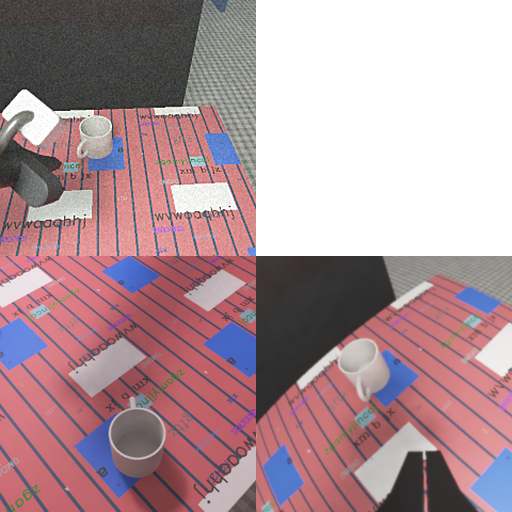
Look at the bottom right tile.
Of the mug at (358, 361) and point (400, 412), the camera is farther from the mug at (358, 361).
Of the two, point (463, 335) and point (451, 259), the one nearest the camera is point (463, 335).
In this image, the depth of point (333, 405) is roughly forty-five centimetres.
Measured from the camera, point (493, 465) is twenty-nine centimetres away.
Depth comparison of point (380, 452) and point (437, 309): the farther is point (437, 309).
